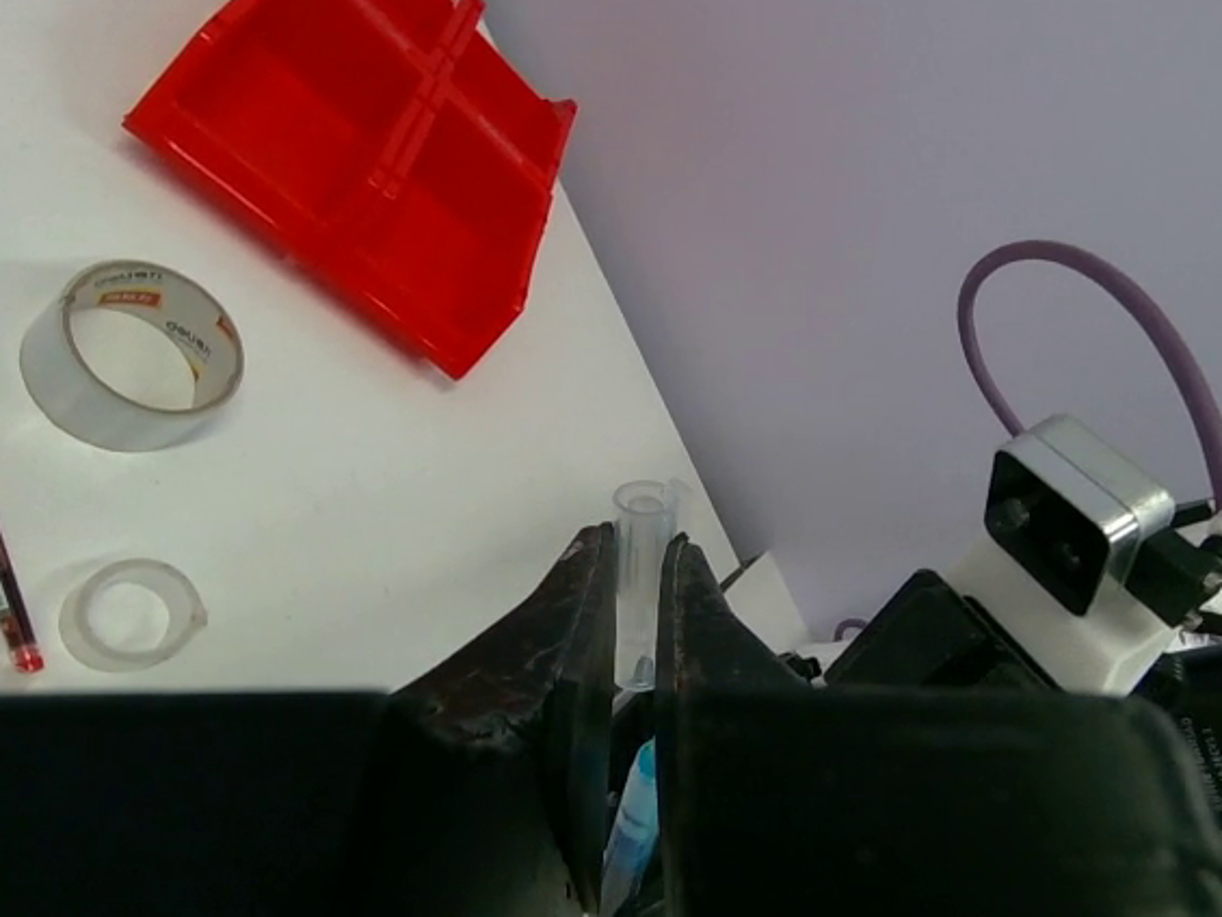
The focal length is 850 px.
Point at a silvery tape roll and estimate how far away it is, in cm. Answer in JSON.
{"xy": [148, 290], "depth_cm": 43.0}
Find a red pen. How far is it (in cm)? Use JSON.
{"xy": [5, 597], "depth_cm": 35.2}
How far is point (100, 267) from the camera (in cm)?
39.3
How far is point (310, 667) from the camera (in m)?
0.453
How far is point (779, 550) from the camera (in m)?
0.878
